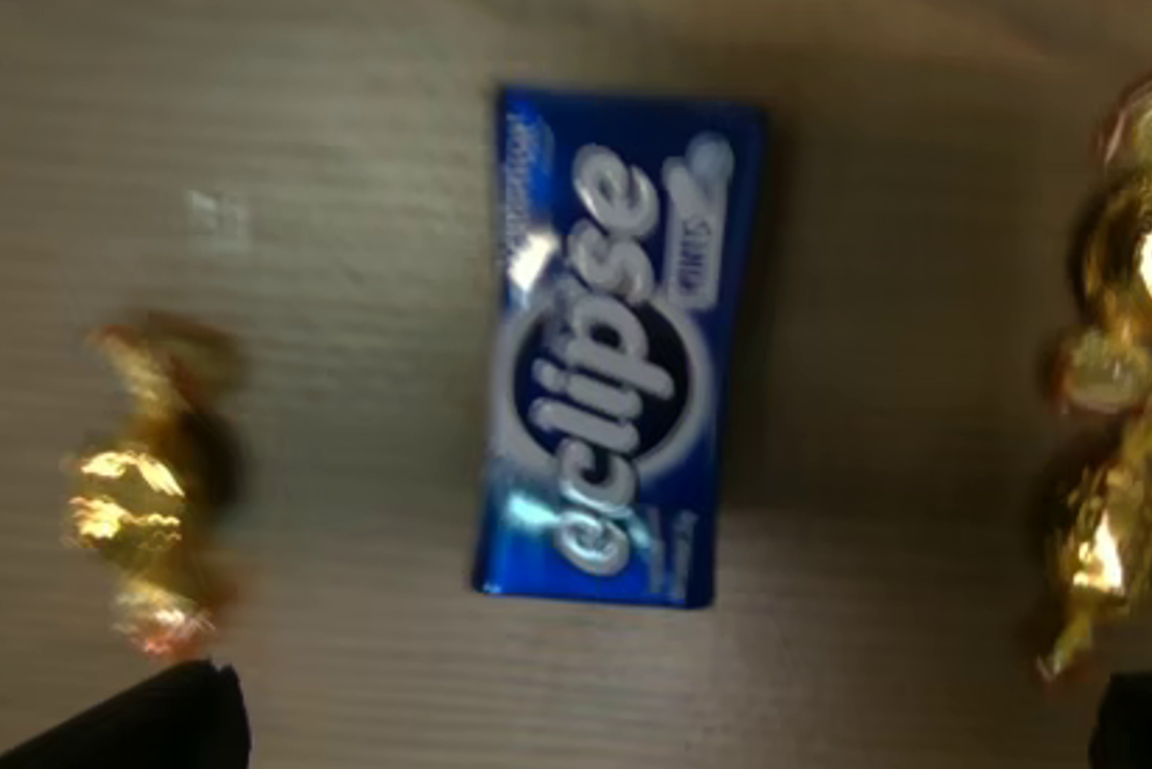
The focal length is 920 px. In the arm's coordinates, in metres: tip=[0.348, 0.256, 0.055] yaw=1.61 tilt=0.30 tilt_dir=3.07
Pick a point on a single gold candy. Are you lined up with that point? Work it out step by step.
Single gold candy: pixel (149, 493)
Where the gripper would land: (676, 540)
Gap right in the image ≈ -0.086 m
Gap up in the image ≈ 0.002 m
Image right, in the arm's axes = (cos(yaw), sin(yaw)) = (cos(1.61), sin(1.61)) = (-0.039, 0.999)
Image up, in the arm's axes = (-sin(yaw), cos(yaw)) = (-0.999, -0.039)
Move = gap right · image right + gap up · image up = -0.086 · (-0.039, 0.999) + 0.002 · (-0.999, -0.039) = (0.001, -0.086) m
Goal = tip + move = (0.348, 0.256) + (0.001, -0.086) = (0.349, 0.170) m
Length of the move = √(0.001² + (-0.086)²) = 0.086 m
Lined up (within 0.02 m)? 0.086 ≥ 0.02, so no
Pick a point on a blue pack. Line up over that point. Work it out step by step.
Blue pack: pixel (622, 381)
Where the gripper would land: (676, 540)
Gap right in the image ≈ -0.008 m
Gap up in the image ≈ 0.024 m
Image right, in the arm's axes = (cos(yaw), sin(yaw)) = (cos(1.61), sin(1.61)) = (-0.039, 0.999)
Image up, in the arm's axes = (-sin(yaw), cos(yaw)) = (-0.999, -0.039)
Move = gap right · image right + gap up · image up = -0.008 · (-0.039, 0.999) + 0.024 · (-0.999, -0.039) = (-0.024, -0.009) m
Goal = tip + move = (0.348, 0.256) + (-0.024, -0.009) = (0.324, 0.247) m
Length of the move = √((-0.024)² + (-0.009)²) = 0.026 m
Lined up already (within 0.02 m)? 0.026 ≥ 0.02, so no
